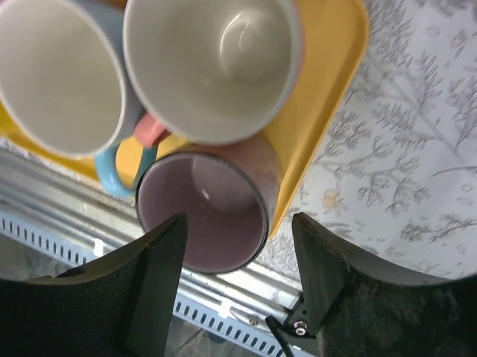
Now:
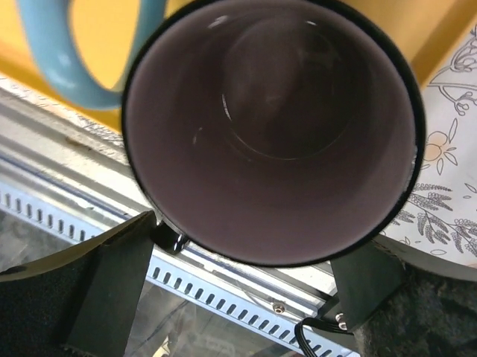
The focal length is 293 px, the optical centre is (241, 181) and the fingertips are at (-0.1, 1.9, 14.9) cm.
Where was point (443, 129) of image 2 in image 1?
[332, 189]
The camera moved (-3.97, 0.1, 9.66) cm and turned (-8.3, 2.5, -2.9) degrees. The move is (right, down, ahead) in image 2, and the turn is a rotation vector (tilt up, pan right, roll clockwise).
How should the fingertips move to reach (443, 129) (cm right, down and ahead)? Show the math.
Match in image 1: (332, 189)
Lens distortion: small
With the camera's turn undone = (332, 189) rotated by (8.3, -2.5, 2.9) degrees = (319, 151)
Disparity in x = 319 - 443 = -124 px
Pixels from centre = 319 - 241 = 78 px
Depth = (focal length · move right - pixels from centre · move ahead) / disparity = (293 · (-3.97) - 78 · 9.66) / (-124) = (-1163.21 - 753.48) / (-124) = -1916.69 / (-124) = 15.5 cm
Right of the camera ≈ 10.9 cm
Down from the camera ≈ -2.8 cm
From the fingertips = (right, down, depth) - fingertips = (10.9, -2.8, 15.5) - (-0.1, 1.9, 14.9) = (11.0, -4.7, 0.6) cm
Between the fingers? no
